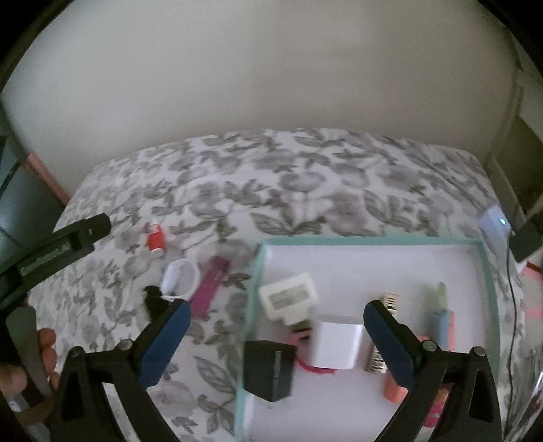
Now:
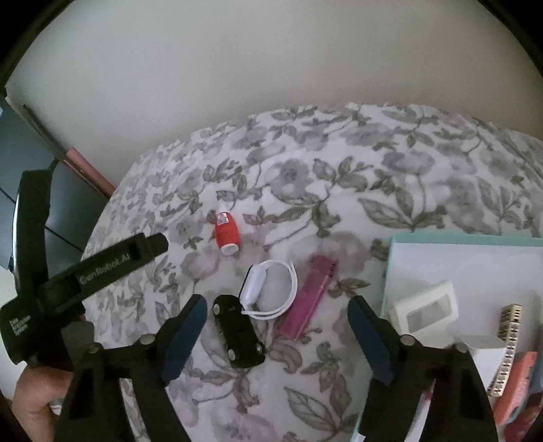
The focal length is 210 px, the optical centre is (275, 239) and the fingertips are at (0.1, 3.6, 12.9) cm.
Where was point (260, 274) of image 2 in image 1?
[174, 269]
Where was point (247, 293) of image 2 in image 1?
[165, 283]
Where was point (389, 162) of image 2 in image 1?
[284, 182]
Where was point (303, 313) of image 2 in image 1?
[204, 298]
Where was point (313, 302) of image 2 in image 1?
[211, 290]
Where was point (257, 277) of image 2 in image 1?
[172, 271]
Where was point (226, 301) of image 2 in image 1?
[152, 291]
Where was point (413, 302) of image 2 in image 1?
[273, 288]
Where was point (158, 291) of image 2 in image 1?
[106, 288]
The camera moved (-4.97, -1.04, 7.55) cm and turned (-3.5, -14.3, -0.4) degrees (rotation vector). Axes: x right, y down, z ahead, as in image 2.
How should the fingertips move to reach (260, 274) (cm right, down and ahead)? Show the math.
Match in image 1: (174, 269)
Lens distortion: too large to triangulate
Estimated depth ≈ 18.8 cm
Right of the camera = (x - centre x) × depth / focal length = (260 - 275) × 18.8 / 210 = -1.3 cm
Down from the camera = (y - centre y) × depth / focal length = (274 - 239) × 18.8 / 210 = 3.1 cm
From the fingertips = (right, down, depth) - fingertips = (-1.3, 3.1, 18.8) - (0.1, 3.6, 12.9) = (-1.4, -0.5, 5.9) cm
Would the fingertips close on that exact spot? no
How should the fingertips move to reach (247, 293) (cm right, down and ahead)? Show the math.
Match in image 1: (165, 283)
Lens distortion: too large to triangulate
Estimated depth ≈ 17.8 cm
Right of the camera ≈ -2.4 cm
Down from the camera ≈ 4.8 cm
From the fingertips = (right, down, depth) - fingertips = (-2.4, 4.8, 17.8) - (0.1, 3.6, 12.9) = (-2.5, 1.2, 4.9) cm
Would the fingertips close on that exact spot? no
